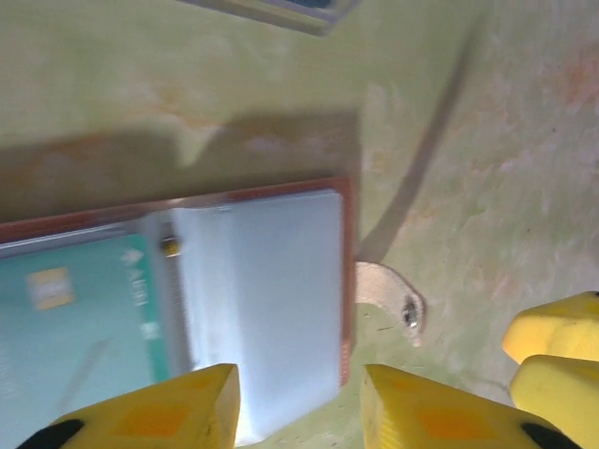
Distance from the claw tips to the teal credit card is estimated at 6.6 centimetres.
